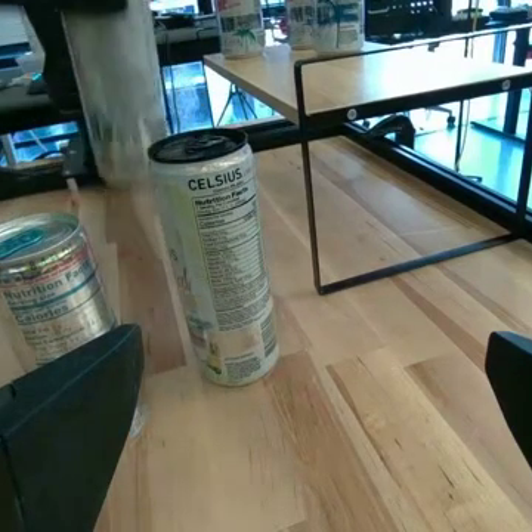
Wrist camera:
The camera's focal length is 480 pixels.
Is it an upward or downward move in the gripper's image to point at the Arctic-labelled can near (201, 160)?
up
Lateral offset, tool tip to the Arctic-labelled can near (201, 160), in centimetres?
5.0 centimeters left
how far is the Arctic-labelled can near (201, 160) in front of gripper along the direction its pointing
Measure in centimetres.
14.6 centimeters
